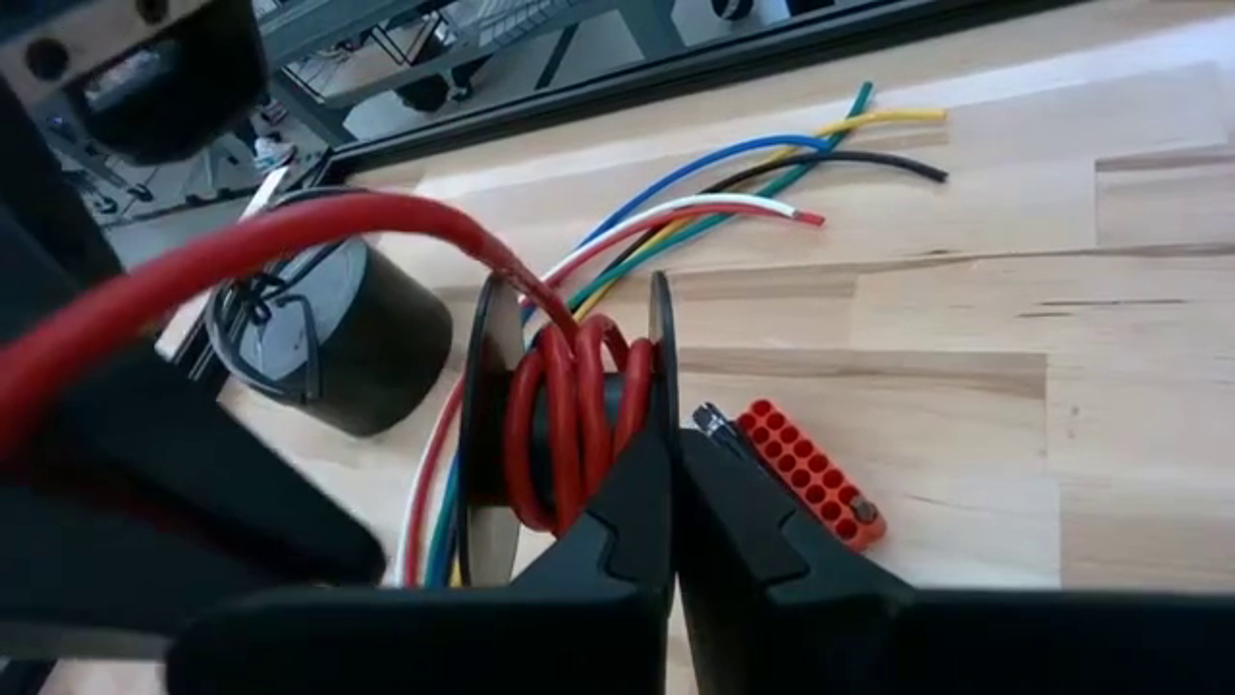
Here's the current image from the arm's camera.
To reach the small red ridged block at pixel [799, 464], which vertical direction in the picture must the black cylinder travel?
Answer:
down
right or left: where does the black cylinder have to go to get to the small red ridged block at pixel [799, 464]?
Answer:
right
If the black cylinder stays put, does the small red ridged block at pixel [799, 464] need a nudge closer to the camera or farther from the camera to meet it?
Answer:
farther
